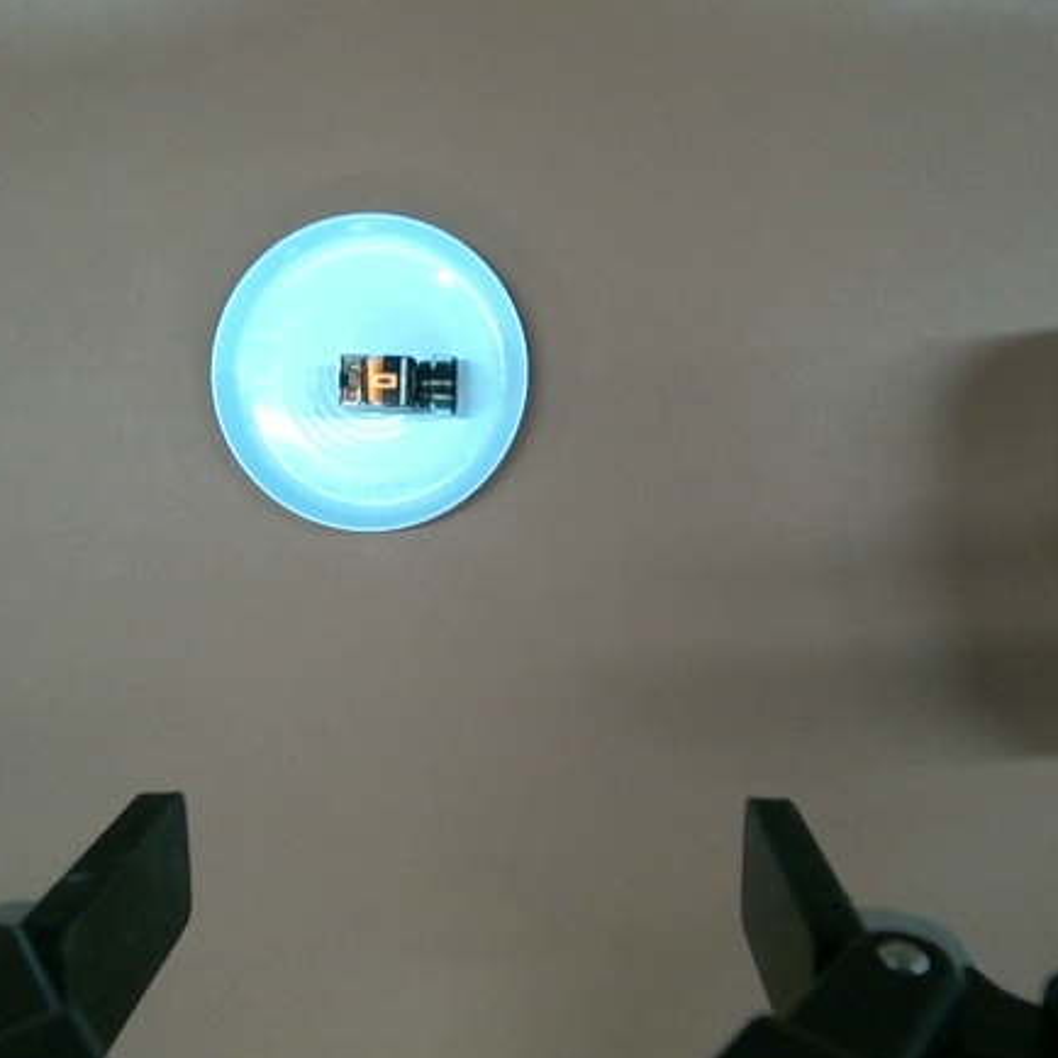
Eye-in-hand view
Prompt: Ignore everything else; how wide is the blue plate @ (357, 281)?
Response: roughly 18.5 centimetres

